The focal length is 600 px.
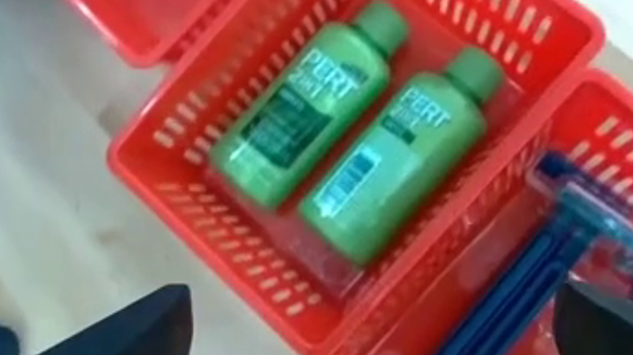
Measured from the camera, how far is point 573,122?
0.22 metres

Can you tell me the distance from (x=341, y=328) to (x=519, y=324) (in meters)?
0.08

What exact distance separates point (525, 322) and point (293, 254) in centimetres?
10.1

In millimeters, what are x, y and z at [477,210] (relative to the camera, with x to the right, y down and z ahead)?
(59, 12, 219)

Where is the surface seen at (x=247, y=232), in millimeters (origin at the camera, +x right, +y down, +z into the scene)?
(-30, 24, 260)

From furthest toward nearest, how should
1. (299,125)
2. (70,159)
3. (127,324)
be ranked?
(70,159) → (299,125) → (127,324)

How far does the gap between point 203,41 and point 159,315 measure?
0.518ft

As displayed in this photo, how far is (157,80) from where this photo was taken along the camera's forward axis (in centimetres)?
29.6

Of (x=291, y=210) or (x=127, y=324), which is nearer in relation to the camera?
(x=127, y=324)

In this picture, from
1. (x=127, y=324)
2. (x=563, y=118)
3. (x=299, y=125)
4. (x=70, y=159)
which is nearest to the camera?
(x=127, y=324)

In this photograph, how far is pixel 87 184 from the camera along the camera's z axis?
29.3 cm

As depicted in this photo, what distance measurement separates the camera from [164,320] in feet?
0.30

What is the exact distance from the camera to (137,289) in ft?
0.91

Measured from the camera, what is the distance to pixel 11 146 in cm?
30.4

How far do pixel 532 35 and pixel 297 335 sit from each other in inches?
5.48

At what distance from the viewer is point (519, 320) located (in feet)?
0.76

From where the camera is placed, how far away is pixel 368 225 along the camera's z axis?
0.763 ft

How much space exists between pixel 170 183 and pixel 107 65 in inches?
3.63

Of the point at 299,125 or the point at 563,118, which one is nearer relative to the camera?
the point at 563,118

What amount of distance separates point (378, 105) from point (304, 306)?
9.2 centimetres

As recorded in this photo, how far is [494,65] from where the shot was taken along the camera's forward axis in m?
0.24

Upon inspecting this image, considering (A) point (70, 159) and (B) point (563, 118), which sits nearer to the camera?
(B) point (563, 118)

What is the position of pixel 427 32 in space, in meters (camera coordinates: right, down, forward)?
(0.050, -0.064, 0.271)
